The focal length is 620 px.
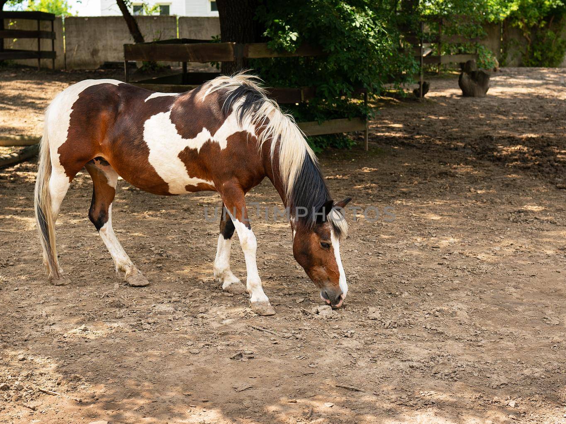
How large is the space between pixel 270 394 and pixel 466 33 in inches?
500

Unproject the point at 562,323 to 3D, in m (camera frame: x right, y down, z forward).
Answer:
(1.95, 0.78, 4.31)

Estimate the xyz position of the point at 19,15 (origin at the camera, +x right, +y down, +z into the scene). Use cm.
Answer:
(-696, -519, 1671)

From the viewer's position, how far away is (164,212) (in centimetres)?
714

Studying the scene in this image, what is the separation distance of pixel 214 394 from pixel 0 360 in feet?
4.55

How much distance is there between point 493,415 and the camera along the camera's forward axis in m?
3.22

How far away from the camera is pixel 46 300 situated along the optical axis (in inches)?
186

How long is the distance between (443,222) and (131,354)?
3906 mm

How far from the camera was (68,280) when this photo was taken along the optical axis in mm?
5080

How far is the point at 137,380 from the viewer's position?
3610mm

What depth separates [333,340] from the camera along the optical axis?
410 centimetres

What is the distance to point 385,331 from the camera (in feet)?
13.9

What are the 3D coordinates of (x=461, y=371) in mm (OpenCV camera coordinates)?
(1061, 946, 3682)

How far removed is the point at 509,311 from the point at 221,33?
661 cm

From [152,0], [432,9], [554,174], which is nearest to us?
[554,174]

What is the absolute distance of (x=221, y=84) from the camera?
15.9 feet

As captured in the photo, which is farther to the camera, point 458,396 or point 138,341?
point 138,341

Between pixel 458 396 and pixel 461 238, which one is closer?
pixel 458 396

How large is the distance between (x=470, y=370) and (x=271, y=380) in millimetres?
1188

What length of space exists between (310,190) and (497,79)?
14.4 metres

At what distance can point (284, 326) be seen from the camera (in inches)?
171

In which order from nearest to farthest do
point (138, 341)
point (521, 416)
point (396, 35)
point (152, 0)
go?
point (521, 416), point (138, 341), point (396, 35), point (152, 0)

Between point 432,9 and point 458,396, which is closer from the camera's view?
point 458,396
